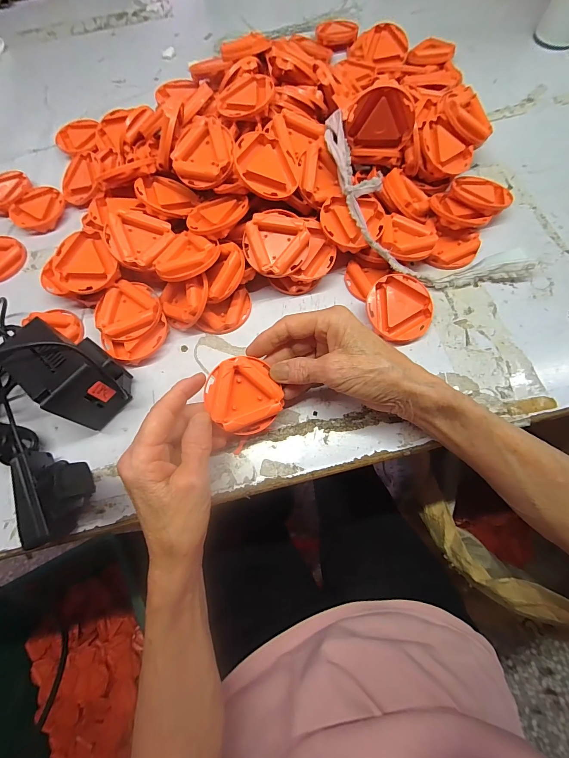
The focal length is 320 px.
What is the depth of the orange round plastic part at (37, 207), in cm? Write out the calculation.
Opposite edges: (8, 210), (65, 210)
Physical size: about 6.9 cm
Apparent size = 65 - 8 = 57 px
Depth = focal length * physical size / apparent size = 320 * 6.9 / 57 = 38.7 cm
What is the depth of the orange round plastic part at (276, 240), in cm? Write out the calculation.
Opposite edges: (242, 241), (309, 241)
Physical size: about 6.4 cm
Apparent size = 309 - 242 = 67 px
Depth = focal length * physical size / apparent size = 320 * 6.4 / 67 = 30.6 cm
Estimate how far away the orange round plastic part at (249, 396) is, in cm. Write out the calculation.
Opposite edges: (203, 396), (284, 396)
Physical size: about 6.6 cm
Apparent size = 284 - 203 = 81 px
Depth = focal length * physical size / apparent size = 320 * 6.6 / 81 = 26.1 cm
